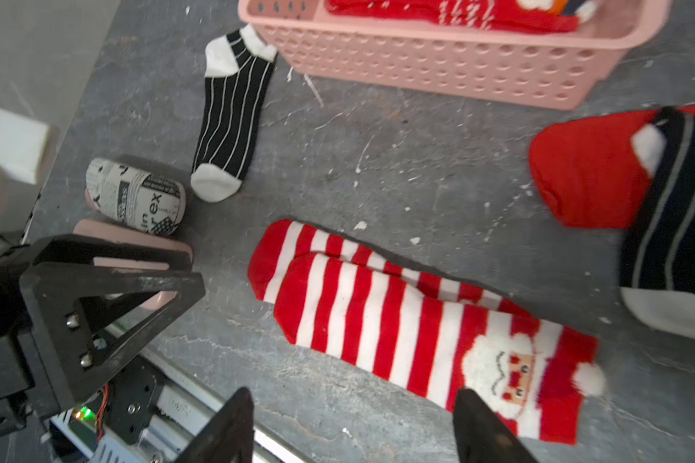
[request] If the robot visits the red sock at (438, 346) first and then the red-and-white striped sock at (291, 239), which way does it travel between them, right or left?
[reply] left
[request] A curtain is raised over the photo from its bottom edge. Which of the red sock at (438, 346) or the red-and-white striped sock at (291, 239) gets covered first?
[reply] the red sock
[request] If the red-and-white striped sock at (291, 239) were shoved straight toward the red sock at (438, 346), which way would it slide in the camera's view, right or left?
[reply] right
